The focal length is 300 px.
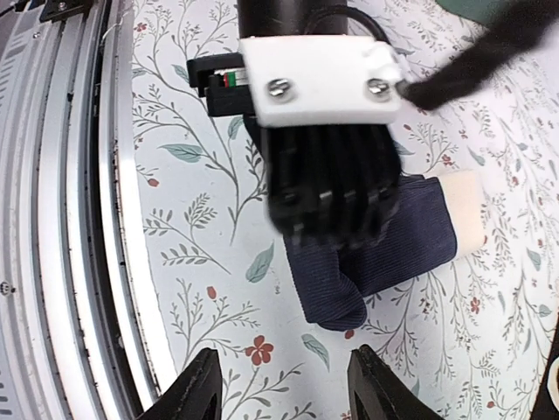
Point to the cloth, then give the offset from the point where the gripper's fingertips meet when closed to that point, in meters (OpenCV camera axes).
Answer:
(393, 254), offset (0.073, -0.022, 0.092)

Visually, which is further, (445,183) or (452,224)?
(445,183)

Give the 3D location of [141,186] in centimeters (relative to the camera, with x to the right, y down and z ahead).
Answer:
(-9.9, -1.5, 19.7)

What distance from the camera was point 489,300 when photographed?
8.42 inches

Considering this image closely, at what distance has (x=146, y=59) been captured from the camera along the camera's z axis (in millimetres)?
232

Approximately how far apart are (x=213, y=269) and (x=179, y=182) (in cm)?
6.6

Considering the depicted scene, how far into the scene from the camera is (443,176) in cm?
22.0

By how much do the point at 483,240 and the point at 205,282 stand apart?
9.02 inches

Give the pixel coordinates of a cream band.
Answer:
(463, 206)

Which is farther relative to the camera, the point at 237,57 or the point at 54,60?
the point at 54,60

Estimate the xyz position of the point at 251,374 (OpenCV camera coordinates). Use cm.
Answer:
(-1.9, 10.7, 17.1)

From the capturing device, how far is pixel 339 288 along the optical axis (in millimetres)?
162

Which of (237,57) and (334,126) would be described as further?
(237,57)

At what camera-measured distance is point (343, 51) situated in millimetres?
80

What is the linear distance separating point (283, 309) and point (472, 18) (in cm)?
53.2

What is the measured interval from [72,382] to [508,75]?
622mm

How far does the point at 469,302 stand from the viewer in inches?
8.27

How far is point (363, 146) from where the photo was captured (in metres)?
0.06

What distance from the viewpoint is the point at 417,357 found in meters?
0.19
